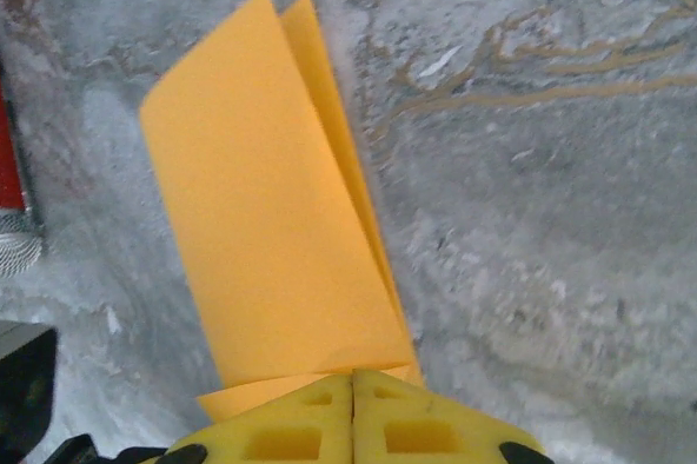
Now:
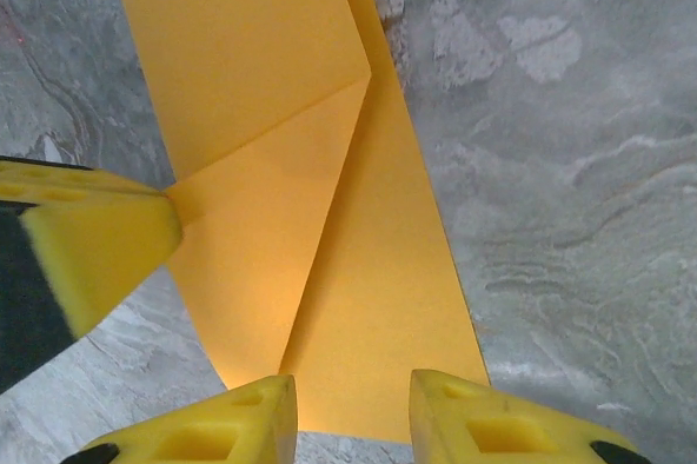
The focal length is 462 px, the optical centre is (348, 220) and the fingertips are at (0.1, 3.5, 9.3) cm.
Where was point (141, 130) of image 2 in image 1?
[191, 336]
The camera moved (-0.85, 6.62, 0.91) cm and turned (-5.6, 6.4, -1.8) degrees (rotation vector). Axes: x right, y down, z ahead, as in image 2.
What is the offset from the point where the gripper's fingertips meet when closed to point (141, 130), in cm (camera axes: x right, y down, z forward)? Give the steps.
Same point in image 1: (191, 336)
Lens distortion: small
Corrected for the turn = (191, 336) rotated by (5.6, -6.4, 1.8) degrees = (132, 287)
Shift in y = 287 - 130 = 157 px
Pixels from centre = 287 - 220 = 67 px
Depth = (focal length * move down - pixels from centre * move ahead) / shift = (462 * 6.62 - 67 * 0.91) / 157 = (3058.44 - 60.97) / 157 = 2997.47 / 157 = 19.1 cm
Right of the camera = (x - centre x) * depth / focal length = (141 - 348) * 19.1 / 462 = -8.6 cm
Down from the camera = (y - centre y) * depth / focal length = (130 - 220) * 19.1 / 462 = -3.7 cm
Offset = (right, down, depth) - fingertips = (-8.6, -3.7, 19.1) - (0.1, 3.5, 9.3) = (-8.7, -7.2, 9.8) cm
Between the fingers? no
